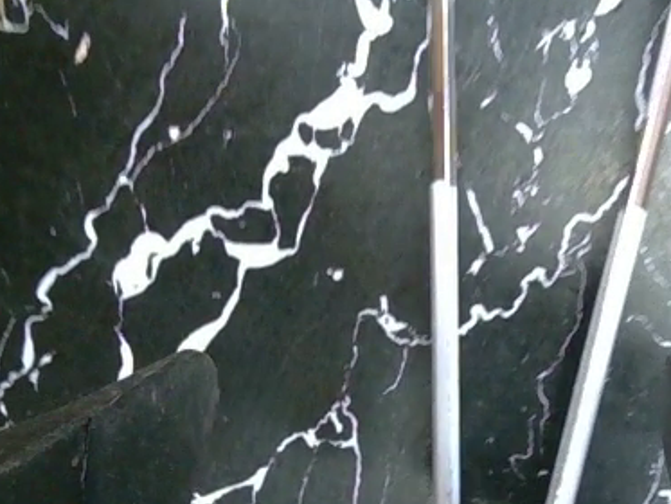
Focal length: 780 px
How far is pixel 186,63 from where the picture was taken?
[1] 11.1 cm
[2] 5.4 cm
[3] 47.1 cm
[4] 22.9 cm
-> [4]
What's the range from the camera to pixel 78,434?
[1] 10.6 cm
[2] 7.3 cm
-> [1]
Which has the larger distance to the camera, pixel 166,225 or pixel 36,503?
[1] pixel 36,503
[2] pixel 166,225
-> [2]
